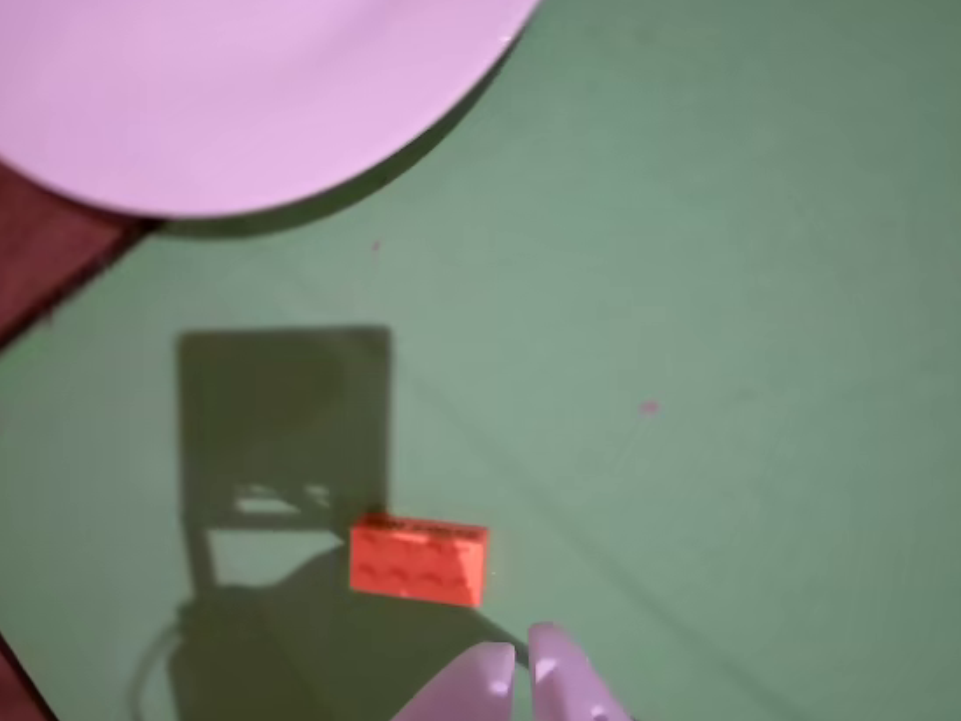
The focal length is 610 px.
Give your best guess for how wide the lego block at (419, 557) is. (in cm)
2.0 centimetres.
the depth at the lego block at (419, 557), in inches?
6.1 inches.
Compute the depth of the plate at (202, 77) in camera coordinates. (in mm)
155 millimetres.
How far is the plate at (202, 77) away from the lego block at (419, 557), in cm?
13.4 centimetres.
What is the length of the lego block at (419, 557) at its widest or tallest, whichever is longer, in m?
0.036 metres.
